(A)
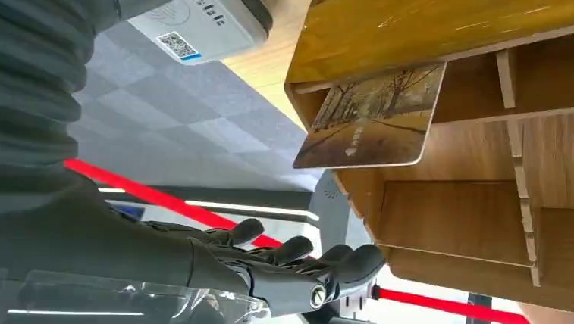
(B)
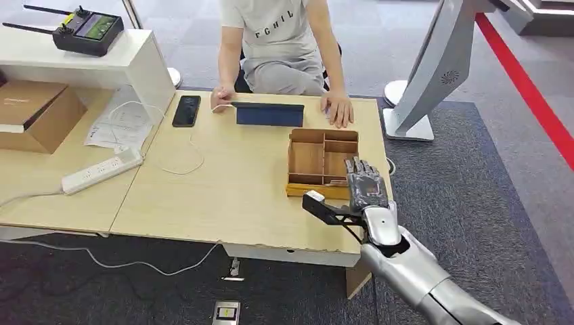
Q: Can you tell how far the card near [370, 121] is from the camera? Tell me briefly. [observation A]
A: It's about 5.0in away.
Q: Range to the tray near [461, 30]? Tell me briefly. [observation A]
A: Estimated at 4.8in.
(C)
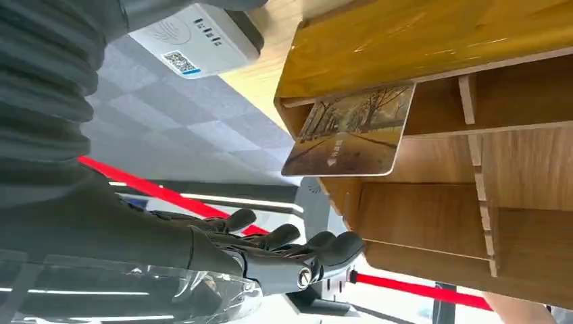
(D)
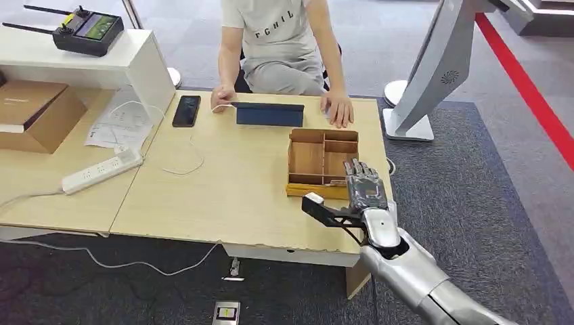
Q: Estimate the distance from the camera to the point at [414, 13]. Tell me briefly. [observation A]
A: 5.6in, roughly.
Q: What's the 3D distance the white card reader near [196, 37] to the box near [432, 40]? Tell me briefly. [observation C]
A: That's roughly 5.8in.
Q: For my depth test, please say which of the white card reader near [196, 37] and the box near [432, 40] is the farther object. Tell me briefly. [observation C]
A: Probably the white card reader.
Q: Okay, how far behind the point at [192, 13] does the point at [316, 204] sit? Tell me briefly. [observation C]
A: 44.5in.
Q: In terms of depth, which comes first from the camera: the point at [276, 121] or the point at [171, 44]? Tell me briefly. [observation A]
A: The point at [171, 44] is closer to the camera.
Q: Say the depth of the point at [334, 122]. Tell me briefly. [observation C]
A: The point at [334, 122] sits about 5.6in away.
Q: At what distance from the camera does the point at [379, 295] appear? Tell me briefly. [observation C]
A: Approximately 125.9in.
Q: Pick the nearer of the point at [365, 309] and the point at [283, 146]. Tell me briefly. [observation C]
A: It's the point at [283, 146].
